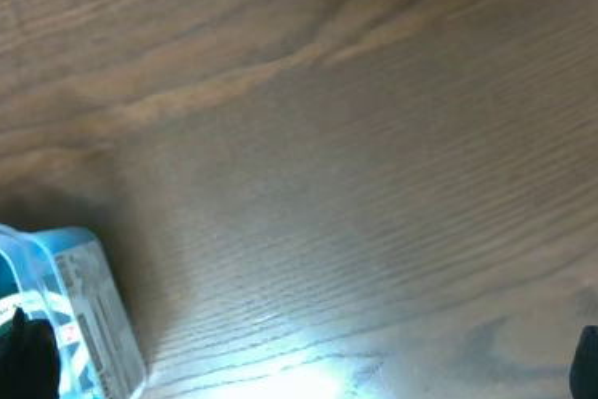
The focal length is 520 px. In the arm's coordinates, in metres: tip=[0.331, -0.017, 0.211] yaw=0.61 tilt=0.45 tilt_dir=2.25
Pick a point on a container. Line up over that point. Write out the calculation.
Container: at (47, 265)
Where the gripper would land: (328, 238)
Error right in the image ≈ -0.137 m
Error up in the image ≈ -0.007 m
Image right, in the arm's axes = (cos(yaw), sin(yaw)) = (cos(0.61), sin(0.61)) = (0.820, 0.573)
Image up, in the arm's axes = (-sin(yaw), cos(yaw)) = (-0.573, 0.820)
Move = error right · image right + error up · image up = -0.137 · (0.820, 0.573) + (-0.007) · (-0.573, 0.820) = (-0.108, -0.084) m
Target = tip + move = (0.331, -0.017) + (-0.108, -0.084) = (0.223, -0.101) m
Length of the move = √((-0.108)² + (-0.084)²) = 0.137 m
Lined up before moving (within 0.02 m)? 0.137 ≥ 0.02, so no
